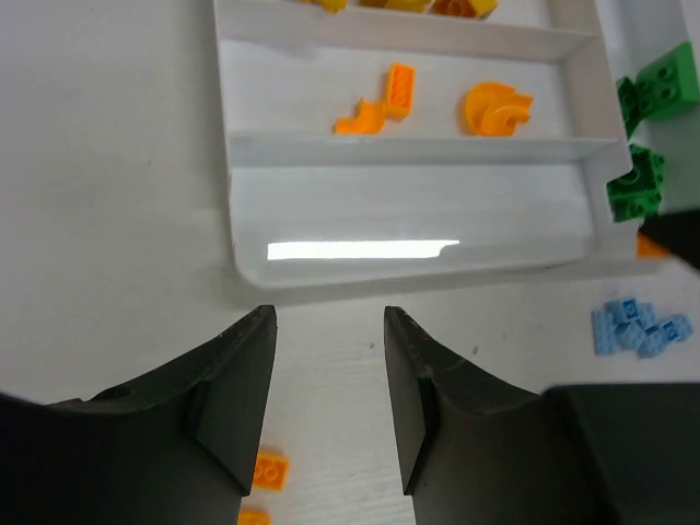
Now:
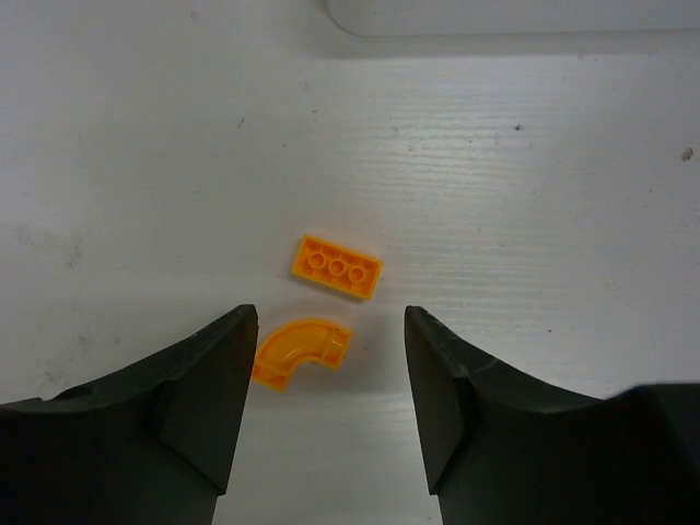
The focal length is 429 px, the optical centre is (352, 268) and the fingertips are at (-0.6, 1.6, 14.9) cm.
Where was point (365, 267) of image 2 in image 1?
[277, 468]
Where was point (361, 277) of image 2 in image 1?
[274, 475]
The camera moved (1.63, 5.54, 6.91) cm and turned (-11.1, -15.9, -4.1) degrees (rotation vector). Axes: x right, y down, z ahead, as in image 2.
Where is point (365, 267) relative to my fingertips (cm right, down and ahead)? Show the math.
In image 1: (277, 468)
Lens distortion: small
Without the rotation = (277, 468) rotated by (11.1, 15.9, 4.1) degrees = (388, 371)
Shift in y = 371 - 267 = 104 px
Pixels from centre = 371 - 268 = 103 px
Depth = (focal length * move down - pixels from centre * move ahead) / shift = (429 * 5.54 - 103 * 6.91) / 104 = (2376.66 - 711.73) / 104 = 1664.93 / 104 = 16.0 cm
Right of the camera = (x - centre x) * depth / focal length = (365 - 352) * 16.0 / 429 = 0.5 cm
Down from the camera = (y - centre y) * depth / focal length = (267 - 268) * 16.0 / 429 = 0.0 cm
From the fingertips = (right, down, depth) - fingertips = (0.5, 0.0, 16.0) - (-0.6, 1.6, 14.9) = (1.1, -1.6, 1.1) cm
Between the fingers? no
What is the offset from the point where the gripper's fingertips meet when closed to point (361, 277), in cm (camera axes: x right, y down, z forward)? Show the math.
In image 1: (274, 475)
Lens distortion: small
Without the rotation = (274, 475) rotated by (11.1, 15.9, 4.1) degrees = (385, 376)
Shift in y = 376 - 277 = 99 px
Pixels from centre = 376 - 268 = 108 px
Depth = (focal length * move down - pixels from centre * move ahead) / shift = (429 * 5.54 - 108 * 6.91) / 99 = (2376.66 - 746.28) / 99 = 1630.38 / 99 = 16.5 cm
Right of the camera = (x - centre x) * depth / focal length = (361 - 352) * 16.5 / 429 = 0.3 cm
Down from the camera = (y - centre y) * depth / focal length = (277 - 268) * 16.5 / 429 = 0.3 cm
From the fingertips = (right, down, depth) - fingertips = (0.3, 0.3, 16.5) - (-0.6, 1.6, 14.9) = (0.9, -1.3, 1.6) cm
Between the fingers? no
